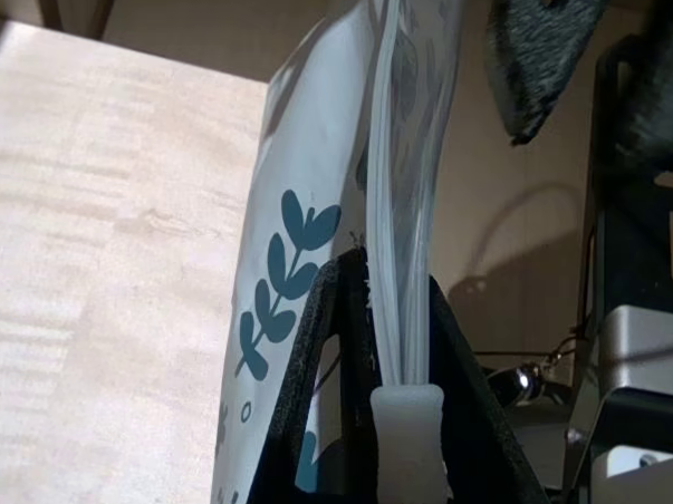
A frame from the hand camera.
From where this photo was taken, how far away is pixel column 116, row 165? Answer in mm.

316 millimetres

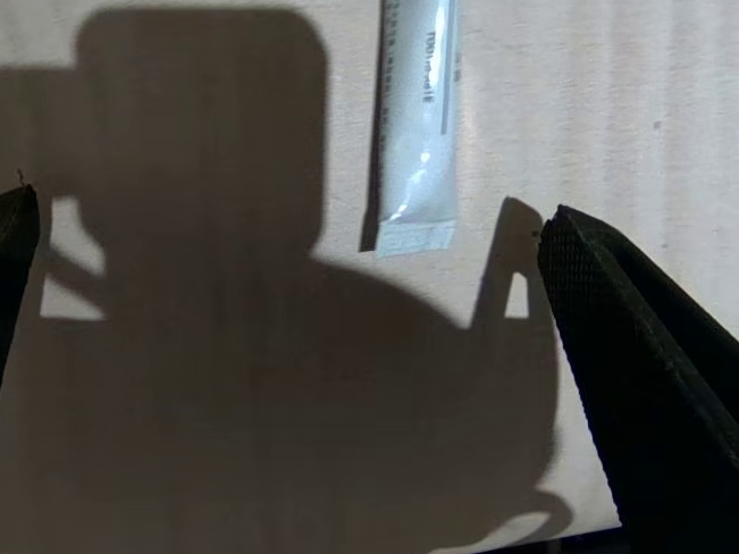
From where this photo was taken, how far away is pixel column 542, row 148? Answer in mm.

148 millimetres

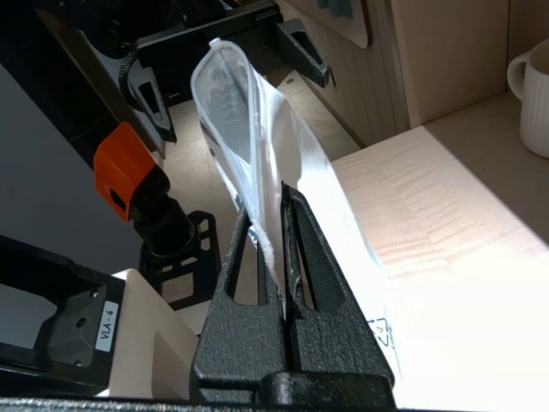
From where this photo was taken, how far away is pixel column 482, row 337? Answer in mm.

304 millimetres

